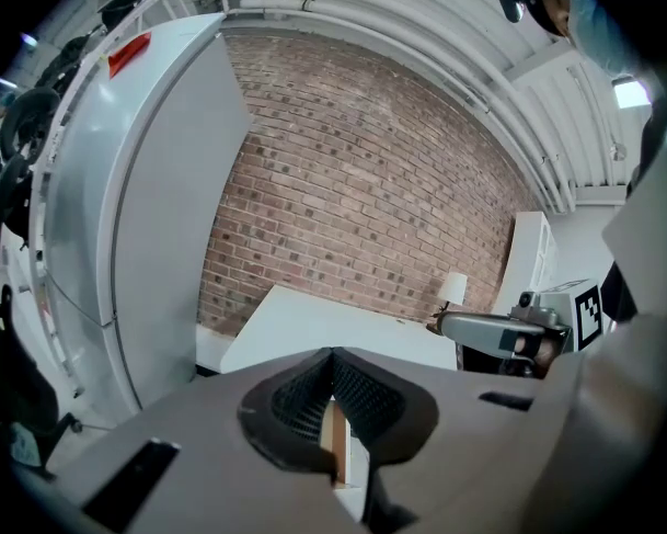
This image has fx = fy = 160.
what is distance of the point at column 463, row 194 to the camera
37.8 inches
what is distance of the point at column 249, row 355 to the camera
12.2 inches
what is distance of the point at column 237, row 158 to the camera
27.2 inches
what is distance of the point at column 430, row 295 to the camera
40.5 inches
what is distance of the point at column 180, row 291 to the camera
21.1 inches
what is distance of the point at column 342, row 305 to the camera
35.2 inches
